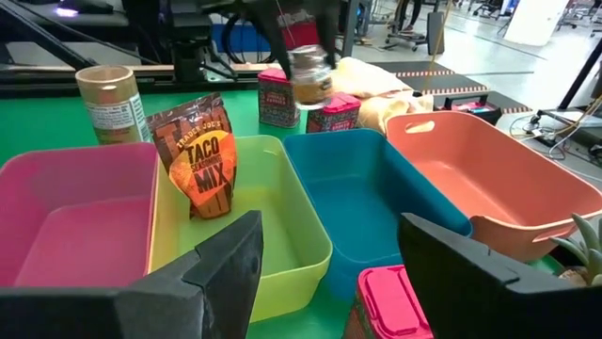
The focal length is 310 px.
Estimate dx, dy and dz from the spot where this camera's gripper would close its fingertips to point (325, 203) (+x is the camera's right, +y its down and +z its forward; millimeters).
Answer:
(14, 19, 244)

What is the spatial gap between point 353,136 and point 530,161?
19.3 cm

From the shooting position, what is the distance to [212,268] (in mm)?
64

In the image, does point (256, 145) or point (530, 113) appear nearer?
point (256, 145)

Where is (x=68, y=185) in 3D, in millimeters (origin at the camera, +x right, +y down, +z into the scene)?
(-234, 13, 300)

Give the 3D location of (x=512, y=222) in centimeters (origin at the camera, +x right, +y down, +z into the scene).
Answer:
(23.2, 5.7, 33.9)

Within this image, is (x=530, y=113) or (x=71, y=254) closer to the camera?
(x=71, y=254)

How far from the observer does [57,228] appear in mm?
287

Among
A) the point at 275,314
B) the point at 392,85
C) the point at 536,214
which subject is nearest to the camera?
the point at 275,314

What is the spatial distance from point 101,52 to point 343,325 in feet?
2.715

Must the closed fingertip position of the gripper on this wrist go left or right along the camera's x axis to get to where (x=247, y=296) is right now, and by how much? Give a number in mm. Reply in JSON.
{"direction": "left", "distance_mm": 26}

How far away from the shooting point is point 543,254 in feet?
0.903

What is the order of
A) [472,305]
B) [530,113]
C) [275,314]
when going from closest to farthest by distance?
1. [472,305]
2. [275,314]
3. [530,113]

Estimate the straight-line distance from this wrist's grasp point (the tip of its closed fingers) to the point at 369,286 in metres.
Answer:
0.090

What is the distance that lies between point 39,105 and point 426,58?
388.0 cm

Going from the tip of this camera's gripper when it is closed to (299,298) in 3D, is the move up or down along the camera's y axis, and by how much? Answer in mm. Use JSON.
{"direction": "down", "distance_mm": 78}

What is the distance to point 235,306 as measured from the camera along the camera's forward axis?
7.4 centimetres

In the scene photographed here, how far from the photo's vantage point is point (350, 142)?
36.4cm

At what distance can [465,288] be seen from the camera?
69 mm

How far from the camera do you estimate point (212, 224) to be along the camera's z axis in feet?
1.022

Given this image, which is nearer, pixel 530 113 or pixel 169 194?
pixel 169 194

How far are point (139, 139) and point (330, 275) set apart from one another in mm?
277

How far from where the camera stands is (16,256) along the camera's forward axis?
0.248m

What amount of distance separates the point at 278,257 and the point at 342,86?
13.86 inches

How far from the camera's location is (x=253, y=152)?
1.099 feet

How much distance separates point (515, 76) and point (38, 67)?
4.002 metres

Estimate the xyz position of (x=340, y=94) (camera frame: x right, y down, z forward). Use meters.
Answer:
(0.047, -0.104, 0.415)
